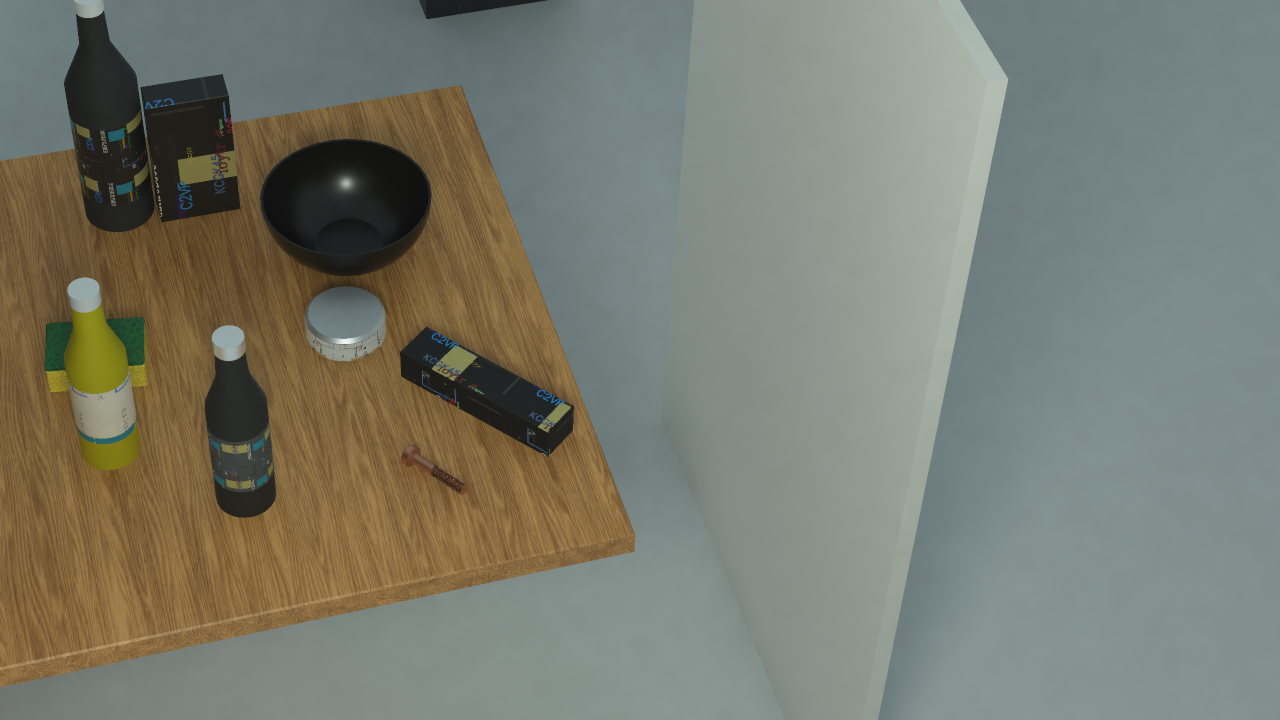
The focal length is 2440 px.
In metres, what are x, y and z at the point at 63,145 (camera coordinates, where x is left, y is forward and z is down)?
(0.901, 3.811, -0.335)

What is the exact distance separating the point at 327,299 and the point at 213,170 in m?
0.215

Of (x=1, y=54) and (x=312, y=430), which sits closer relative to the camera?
(x=312, y=430)

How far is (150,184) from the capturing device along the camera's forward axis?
269.6 cm

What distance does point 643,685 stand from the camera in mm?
3164

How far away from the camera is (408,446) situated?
8.121 feet

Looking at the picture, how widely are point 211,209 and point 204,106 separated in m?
0.151

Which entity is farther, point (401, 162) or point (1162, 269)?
point (1162, 269)

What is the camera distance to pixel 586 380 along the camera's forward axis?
3.523m

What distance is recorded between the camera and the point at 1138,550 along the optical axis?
335.4cm

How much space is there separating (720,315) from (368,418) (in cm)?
67.4

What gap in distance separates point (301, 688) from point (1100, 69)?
1.758 meters

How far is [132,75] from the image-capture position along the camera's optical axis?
101.72 inches

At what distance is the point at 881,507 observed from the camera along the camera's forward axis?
2599 millimetres

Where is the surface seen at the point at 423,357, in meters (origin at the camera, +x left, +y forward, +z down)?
(0.225, 2.537, -0.003)

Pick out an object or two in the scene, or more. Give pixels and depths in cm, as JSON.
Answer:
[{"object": "bowl", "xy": [346, 206], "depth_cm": 273.0}, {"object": "can", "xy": [345, 324], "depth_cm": 257.0}]

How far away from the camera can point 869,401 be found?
8.436 feet

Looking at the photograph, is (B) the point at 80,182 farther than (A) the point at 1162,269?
No
